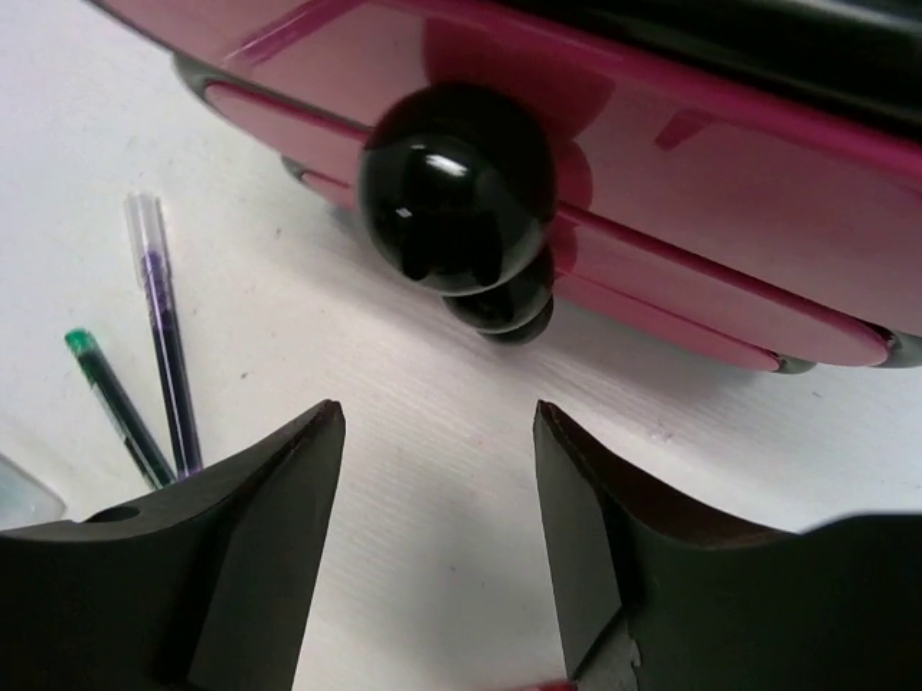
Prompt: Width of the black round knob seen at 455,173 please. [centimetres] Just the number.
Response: 2.8

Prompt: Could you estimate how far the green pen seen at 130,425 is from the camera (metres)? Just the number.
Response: 0.254

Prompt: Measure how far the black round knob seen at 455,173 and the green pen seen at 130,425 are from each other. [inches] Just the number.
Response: 9.5

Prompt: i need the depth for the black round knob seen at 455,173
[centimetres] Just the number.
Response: 7.4

